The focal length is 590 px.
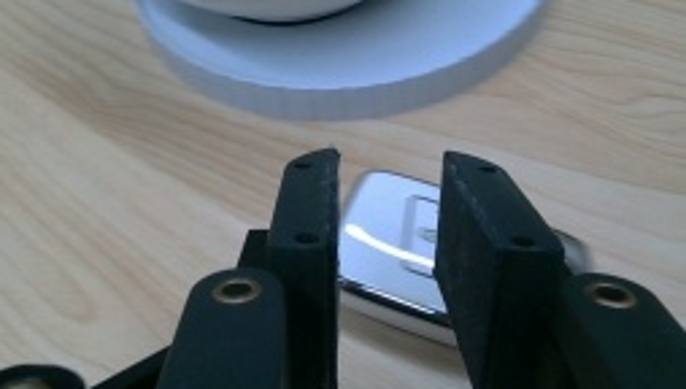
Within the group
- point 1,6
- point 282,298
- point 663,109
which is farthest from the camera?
point 1,6

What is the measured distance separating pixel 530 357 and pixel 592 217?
10.4 centimetres

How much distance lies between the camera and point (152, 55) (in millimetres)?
220

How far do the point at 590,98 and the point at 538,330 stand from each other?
0.139m

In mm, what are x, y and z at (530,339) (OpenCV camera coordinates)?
(25, 19, 78)

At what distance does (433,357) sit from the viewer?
150 mm

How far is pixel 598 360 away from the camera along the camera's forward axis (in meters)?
0.062

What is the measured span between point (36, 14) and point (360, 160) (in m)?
0.155

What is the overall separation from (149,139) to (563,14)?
156 mm

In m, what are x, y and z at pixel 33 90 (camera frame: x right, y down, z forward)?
(-0.114, -0.038, 0.215)

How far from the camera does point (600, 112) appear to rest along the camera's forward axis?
0.191 metres

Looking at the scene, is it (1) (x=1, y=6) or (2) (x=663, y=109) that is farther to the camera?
(1) (x=1, y=6)

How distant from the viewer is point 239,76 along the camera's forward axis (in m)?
0.192

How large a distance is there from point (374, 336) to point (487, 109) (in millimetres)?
86

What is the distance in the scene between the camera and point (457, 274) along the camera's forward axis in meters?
0.092

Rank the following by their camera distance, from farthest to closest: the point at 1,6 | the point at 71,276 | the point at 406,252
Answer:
the point at 1,6
the point at 71,276
the point at 406,252

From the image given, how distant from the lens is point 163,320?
0.161 meters

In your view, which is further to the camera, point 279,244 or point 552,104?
point 552,104

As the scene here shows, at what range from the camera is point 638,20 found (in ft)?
0.702

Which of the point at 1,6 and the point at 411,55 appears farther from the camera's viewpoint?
the point at 1,6

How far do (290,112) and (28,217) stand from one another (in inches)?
3.50

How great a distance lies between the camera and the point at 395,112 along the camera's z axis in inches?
7.65

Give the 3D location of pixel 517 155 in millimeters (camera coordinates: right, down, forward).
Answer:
(55, -12, 184)
